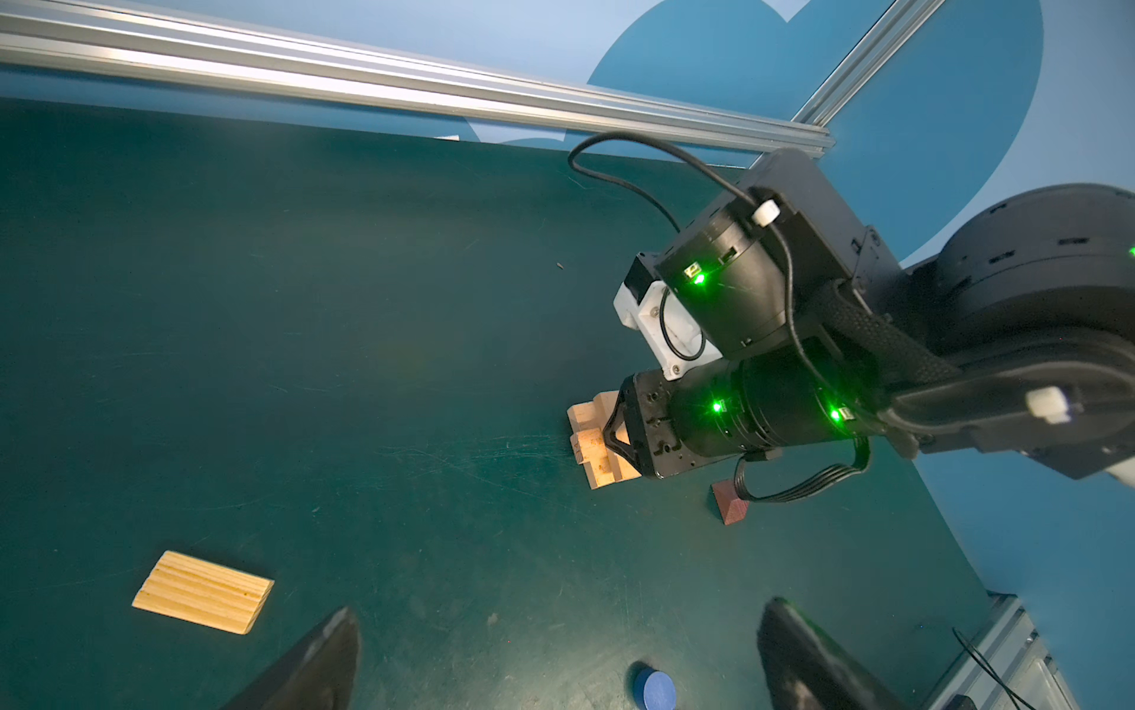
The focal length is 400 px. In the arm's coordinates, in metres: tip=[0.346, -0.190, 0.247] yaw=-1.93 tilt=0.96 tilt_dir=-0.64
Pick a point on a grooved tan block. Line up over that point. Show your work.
Grooved tan block: at (191, 590)
Spot straight below the gripper: (434, 609)
Error right in the image ≈ -0.144 m
Error up in the image ≈ 0.011 m
Image right, in the arm's axes = (cos(yaw), sin(yaw)) = (cos(-1.93), sin(-1.93)) = (-0.352, -0.936)
Image up, in the arm's axes = (-sin(yaw), cos(yaw)) = (0.936, -0.352)
Move = error right × image right + error up × image up = -0.144 × (-0.352, -0.936) + 0.011 × (0.936, -0.352) = (0.061, 0.131) m
Target = tip + move = (0.346, -0.190) + (0.061, 0.131) = (0.407, -0.059) m
Distance to move = √(0.061² + 0.131²) = 0.145 m
Already lined up (within 0.02 m)? 0.145 ≥ 0.02, so no
